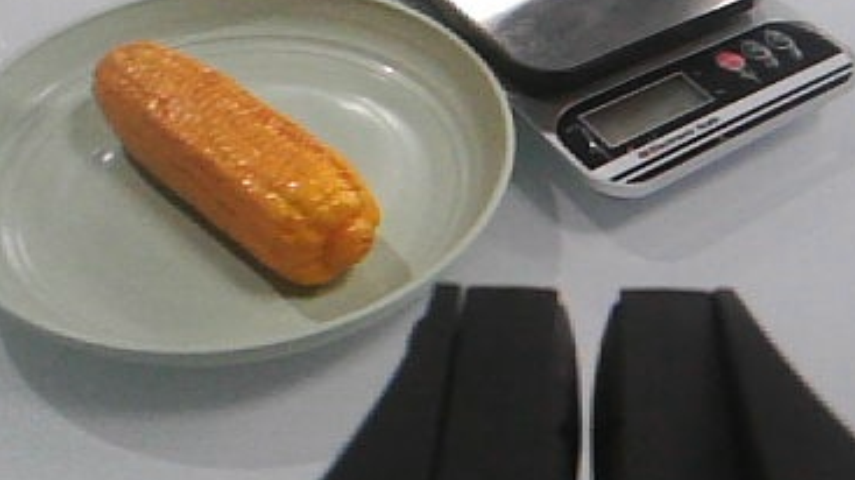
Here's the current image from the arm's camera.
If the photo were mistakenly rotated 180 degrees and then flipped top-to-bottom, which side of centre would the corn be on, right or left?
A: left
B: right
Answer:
B
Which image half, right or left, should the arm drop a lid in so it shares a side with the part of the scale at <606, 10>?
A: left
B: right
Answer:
B
